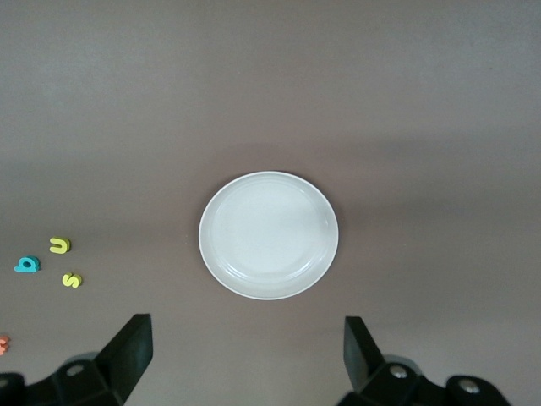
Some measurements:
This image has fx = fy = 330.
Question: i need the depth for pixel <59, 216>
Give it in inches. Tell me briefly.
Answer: The camera is separated from pixel <59, 216> by 18.5 inches.

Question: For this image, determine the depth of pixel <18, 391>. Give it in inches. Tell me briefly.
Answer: From the lens, pixel <18, 391> is about 3.9 inches away.

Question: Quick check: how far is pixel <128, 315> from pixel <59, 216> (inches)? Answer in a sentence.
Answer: A straight line from pixel <128, 315> to pixel <59, 216> would be 7.3 inches long.

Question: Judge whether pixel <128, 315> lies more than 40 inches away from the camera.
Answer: No.

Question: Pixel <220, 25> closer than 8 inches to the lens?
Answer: No.

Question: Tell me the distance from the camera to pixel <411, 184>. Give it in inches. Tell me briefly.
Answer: The scene depth at pixel <411, 184> is 18.5 inches.

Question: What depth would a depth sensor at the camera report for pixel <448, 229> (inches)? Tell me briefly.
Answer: The camera sees pixel <448, 229> at a depth of 19.4 inches.

